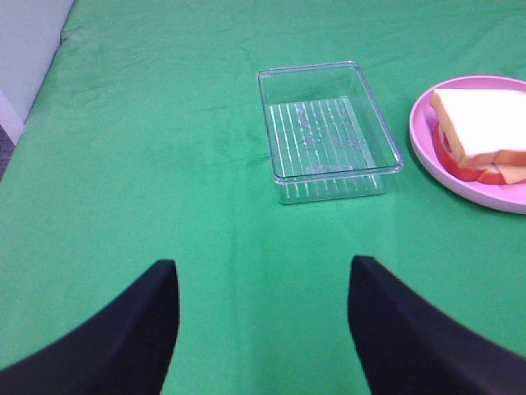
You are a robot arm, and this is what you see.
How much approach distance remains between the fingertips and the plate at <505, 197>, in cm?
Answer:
About 29.5cm
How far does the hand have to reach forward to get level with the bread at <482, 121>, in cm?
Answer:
About 33.4cm
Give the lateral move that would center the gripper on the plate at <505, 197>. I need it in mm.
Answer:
Right by 264mm
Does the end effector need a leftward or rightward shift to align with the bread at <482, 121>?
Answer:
Right
